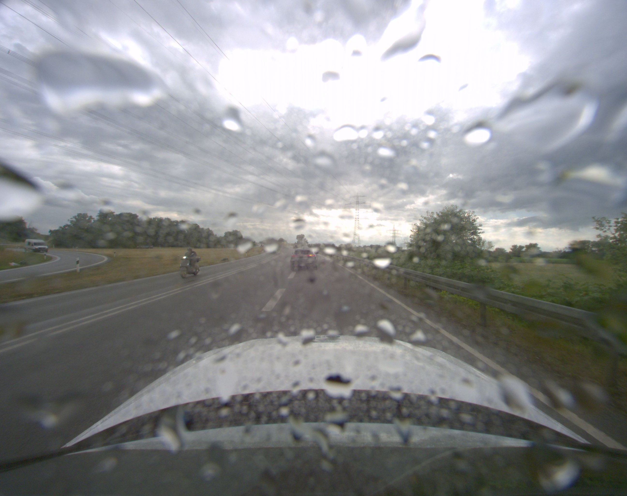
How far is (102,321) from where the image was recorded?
5183 mm

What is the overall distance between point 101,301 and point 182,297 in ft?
8.11

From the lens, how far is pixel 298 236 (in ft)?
46.6

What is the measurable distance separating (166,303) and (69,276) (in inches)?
559

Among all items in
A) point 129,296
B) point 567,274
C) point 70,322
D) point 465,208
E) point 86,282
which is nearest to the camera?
point 70,322

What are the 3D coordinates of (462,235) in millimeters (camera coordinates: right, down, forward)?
(9038, -695, 14625)

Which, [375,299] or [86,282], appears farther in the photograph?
[86,282]

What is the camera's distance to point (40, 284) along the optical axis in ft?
38.8

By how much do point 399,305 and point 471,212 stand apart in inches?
495

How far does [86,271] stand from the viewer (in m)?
17.8

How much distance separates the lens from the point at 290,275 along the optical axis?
14073 mm

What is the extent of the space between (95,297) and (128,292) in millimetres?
882

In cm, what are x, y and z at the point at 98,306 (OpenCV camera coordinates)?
(-634, 169, 677)

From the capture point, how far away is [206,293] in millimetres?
8192

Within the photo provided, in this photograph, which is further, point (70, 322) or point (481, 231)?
point (481, 231)

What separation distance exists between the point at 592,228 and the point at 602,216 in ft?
1.28

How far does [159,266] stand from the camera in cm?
2308

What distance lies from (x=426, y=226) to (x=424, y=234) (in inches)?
26.2

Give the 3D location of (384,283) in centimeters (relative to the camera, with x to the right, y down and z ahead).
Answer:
(276, 152, 974)

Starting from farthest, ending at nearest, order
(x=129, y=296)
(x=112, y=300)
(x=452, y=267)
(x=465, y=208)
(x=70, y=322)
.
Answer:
(x=465, y=208), (x=452, y=267), (x=129, y=296), (x=112, y=300), (x=70, y=322)

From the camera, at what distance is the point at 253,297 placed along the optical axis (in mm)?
7322

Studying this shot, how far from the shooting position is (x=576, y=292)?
19.7 feet
